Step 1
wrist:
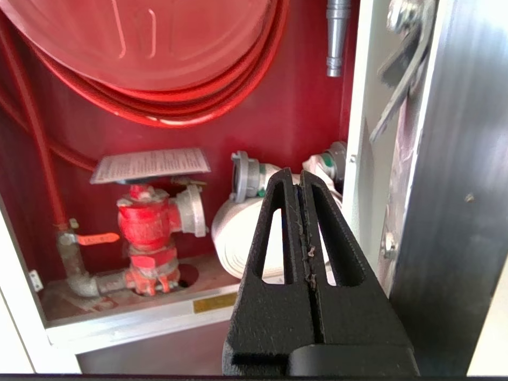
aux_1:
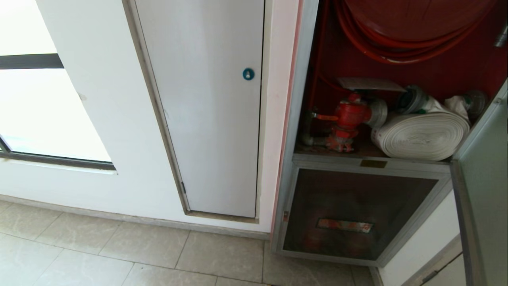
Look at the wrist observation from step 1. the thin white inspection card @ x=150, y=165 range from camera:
652 mm
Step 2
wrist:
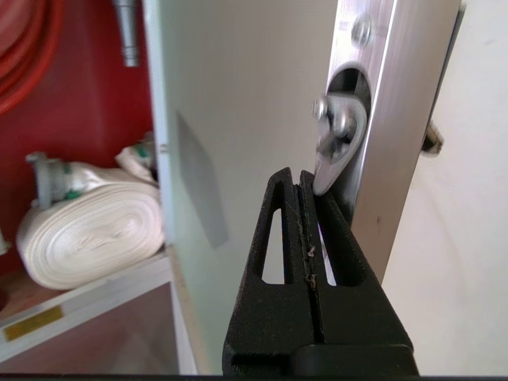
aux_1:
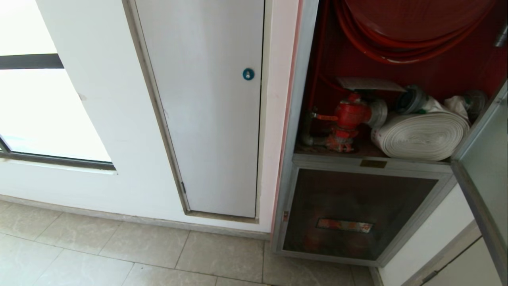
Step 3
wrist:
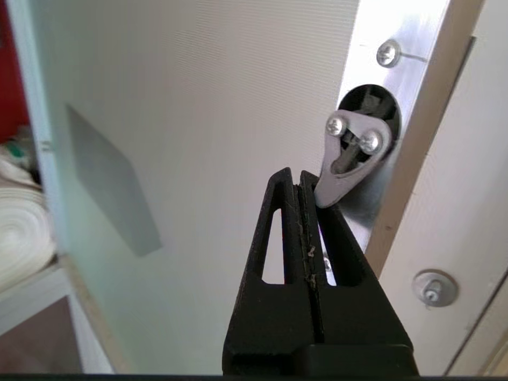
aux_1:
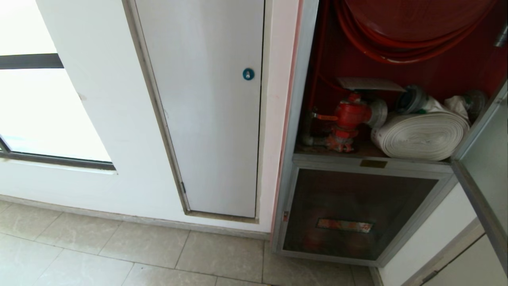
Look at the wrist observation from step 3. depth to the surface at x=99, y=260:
621 mm
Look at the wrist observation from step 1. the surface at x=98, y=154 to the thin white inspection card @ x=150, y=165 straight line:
146 mm
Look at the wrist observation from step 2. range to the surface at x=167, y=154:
717 mm
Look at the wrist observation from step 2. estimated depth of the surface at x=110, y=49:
725 mm
